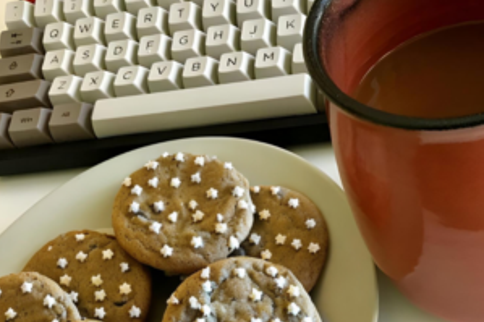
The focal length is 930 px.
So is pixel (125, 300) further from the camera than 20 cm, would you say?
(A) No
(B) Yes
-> (B)
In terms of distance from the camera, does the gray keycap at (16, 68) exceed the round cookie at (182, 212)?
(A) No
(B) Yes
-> (B)
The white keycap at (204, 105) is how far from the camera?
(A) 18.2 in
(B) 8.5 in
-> (A)
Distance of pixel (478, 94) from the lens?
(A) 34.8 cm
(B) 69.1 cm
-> (A)
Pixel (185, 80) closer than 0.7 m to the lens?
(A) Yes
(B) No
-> (A)
